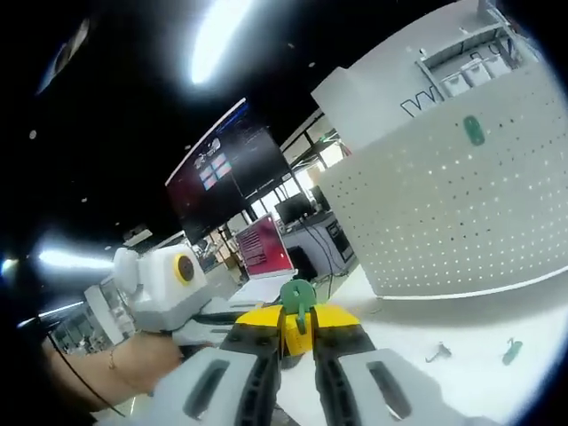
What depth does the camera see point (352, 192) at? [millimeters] 372
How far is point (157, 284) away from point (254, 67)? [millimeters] 2514
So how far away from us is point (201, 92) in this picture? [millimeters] 1690
